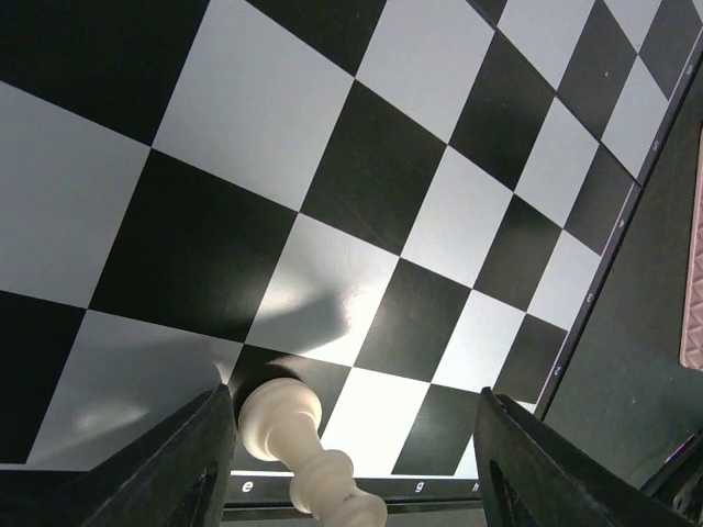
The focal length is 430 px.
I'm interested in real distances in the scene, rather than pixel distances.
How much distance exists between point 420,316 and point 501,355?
0.044 meters

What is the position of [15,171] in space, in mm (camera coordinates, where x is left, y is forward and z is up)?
(54, 68, 15)

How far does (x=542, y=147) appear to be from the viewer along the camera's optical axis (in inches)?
5.17

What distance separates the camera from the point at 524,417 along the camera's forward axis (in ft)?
0.249

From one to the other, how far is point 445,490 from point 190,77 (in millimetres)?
149

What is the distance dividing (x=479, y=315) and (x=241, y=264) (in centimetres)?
8.0

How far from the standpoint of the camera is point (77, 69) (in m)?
0.068

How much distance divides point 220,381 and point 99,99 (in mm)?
60

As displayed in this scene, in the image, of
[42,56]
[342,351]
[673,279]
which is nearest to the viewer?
[42,56]

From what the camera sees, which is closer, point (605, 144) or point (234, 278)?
point (234, 278)

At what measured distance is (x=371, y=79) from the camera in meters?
0.095

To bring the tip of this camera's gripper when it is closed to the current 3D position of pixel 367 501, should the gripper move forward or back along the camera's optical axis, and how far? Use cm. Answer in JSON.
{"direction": "back", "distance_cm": 2.2}

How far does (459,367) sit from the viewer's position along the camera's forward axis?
13.7 cm

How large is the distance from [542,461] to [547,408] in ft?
0.416

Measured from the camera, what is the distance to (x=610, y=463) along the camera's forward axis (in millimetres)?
266

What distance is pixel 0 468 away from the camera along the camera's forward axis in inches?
3.04

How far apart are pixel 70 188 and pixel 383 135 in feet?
0.211

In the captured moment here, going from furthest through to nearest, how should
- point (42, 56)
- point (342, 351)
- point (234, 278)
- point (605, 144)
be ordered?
point (605, 144) → point (342, 351) → point (234, 278) → point (42, 56)

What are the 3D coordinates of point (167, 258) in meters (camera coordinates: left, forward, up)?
(0.036, 0.083, 0.002)

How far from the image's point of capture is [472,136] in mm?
115

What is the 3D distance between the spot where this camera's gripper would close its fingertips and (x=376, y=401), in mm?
27

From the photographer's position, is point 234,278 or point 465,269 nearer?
point 234,278

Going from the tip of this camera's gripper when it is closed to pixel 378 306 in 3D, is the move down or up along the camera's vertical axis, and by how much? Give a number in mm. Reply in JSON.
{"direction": "up", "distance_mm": 23}

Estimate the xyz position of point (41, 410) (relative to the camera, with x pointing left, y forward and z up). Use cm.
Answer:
(5.7, 7.8, -2.6)

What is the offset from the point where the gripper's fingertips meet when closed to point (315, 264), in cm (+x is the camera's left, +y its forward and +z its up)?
(0.9, 0.4, 3.4)

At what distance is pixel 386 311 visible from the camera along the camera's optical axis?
0.115m

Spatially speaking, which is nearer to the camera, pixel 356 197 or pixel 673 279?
pixel 356 197
